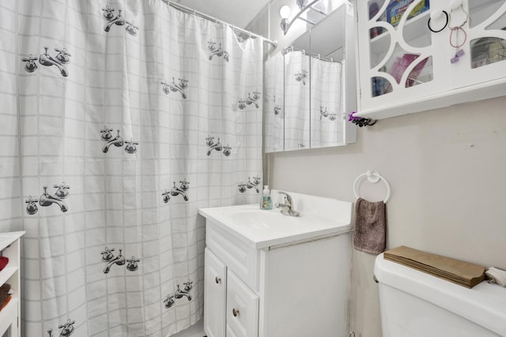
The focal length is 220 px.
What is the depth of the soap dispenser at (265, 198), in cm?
136.4
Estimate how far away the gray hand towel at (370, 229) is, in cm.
91.4
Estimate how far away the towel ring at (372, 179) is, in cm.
91.7
